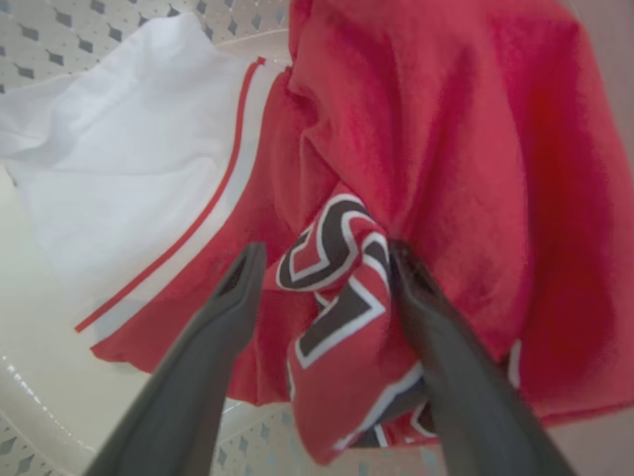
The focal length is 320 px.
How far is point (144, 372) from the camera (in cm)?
17.1
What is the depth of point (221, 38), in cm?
15.1
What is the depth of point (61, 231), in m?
0.161
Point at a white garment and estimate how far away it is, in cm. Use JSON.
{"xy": [113, 136], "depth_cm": 15.9}
